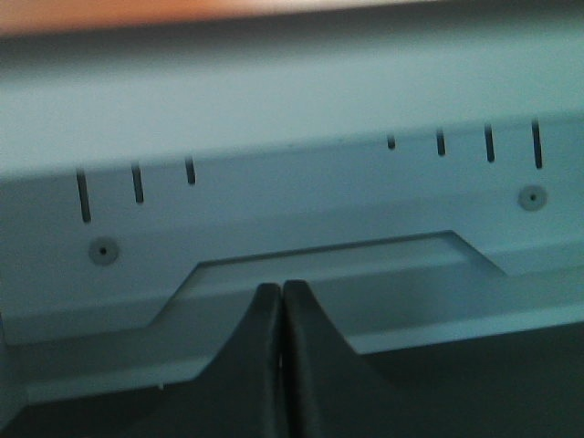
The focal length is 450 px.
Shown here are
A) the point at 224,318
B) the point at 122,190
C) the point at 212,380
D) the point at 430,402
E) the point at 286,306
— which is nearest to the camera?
the point at 212,380

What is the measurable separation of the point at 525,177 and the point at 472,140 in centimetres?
13.0

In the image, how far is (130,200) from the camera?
0.83 metres

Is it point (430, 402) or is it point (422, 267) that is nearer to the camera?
point (430, 402)

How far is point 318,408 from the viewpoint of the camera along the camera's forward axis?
64 millimetres

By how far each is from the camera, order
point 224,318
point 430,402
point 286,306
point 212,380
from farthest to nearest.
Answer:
1. point 224,318
2. point 430,402
3. point 286,306
4. point 212,380

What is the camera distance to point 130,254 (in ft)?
2.74

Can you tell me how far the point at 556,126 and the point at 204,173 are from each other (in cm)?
69.8

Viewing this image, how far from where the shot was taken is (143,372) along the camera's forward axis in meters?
0.88

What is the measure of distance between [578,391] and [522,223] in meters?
0.32

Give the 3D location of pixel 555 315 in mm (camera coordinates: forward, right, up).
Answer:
(944, 571, -241)

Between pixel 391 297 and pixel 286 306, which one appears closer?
pixel 286 306

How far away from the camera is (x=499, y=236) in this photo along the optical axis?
0.89 m

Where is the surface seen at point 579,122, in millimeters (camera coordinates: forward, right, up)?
(969, 640, 165)

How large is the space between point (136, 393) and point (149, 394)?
0.03m

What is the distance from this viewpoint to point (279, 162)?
848 mm

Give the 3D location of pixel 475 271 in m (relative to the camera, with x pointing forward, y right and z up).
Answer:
(0.914, 0.394, -0.145)

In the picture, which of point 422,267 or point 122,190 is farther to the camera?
point 422,267

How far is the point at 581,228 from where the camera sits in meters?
0.91

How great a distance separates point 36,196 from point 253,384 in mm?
860

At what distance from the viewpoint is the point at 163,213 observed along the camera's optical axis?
0.84 meters

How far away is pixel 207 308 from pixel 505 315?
0.61m

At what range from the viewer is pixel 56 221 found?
0.82 metres
